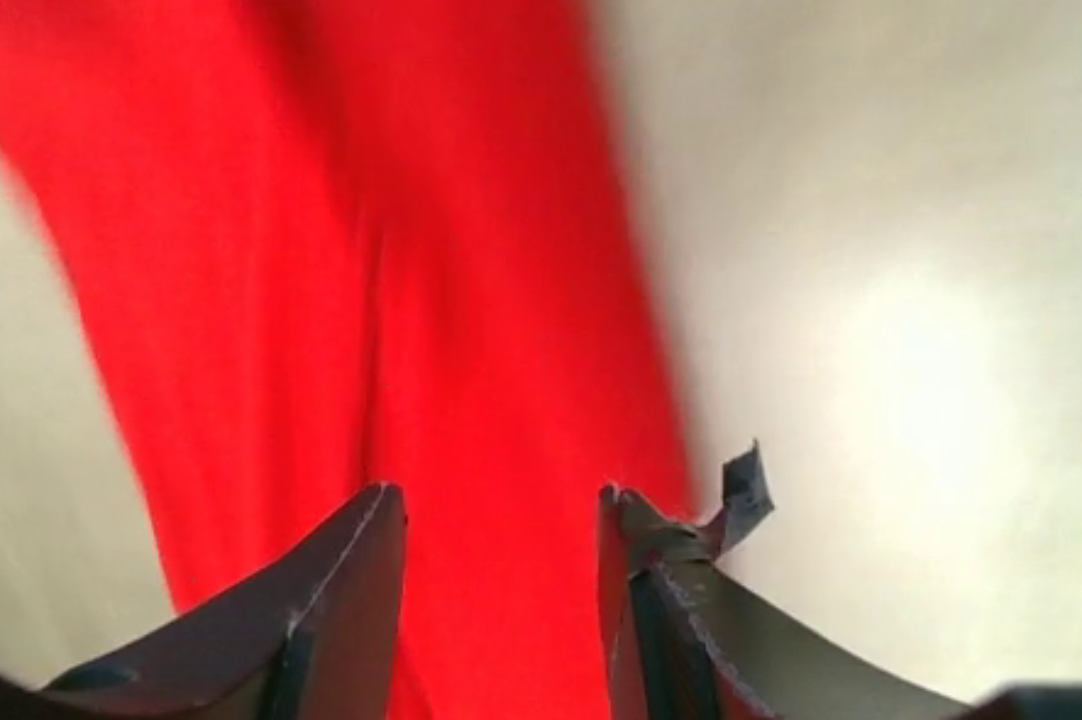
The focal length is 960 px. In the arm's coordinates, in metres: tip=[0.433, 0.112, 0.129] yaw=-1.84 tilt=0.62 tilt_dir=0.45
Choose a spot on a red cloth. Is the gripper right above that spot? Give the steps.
Red cloth: at (279, 64)
Spot straight below the gripper: (692, 296)
Offset right in the image ~ -0.115 m
Offset up in the image ~ 0.051 m
Image right, in the arm's axes = (cos(yaw), sin(yaw)) = (cos(-1.84), sin(-1.84)) = (-0.266, -0.964)
Image up, in the arm's axes = (-sin(yaw), cos(yaw)) = (0.964, -0.266)
Move = offset right * image right + offset up * image up = -0.115 * (-0.266, -0.964) + 0.051 * (0.964, -0.266) = (0.080, 0.097) m
Goal = tip + move = (0.433, 0.112) + (0.080, 0.097) = (0.513, 0.209) m
Distance to move = sqrt(0.080**2 + 0.097**2) = 0.126 m
Lined up (within 0.02 m)? 0.126 >= 0.02, so no
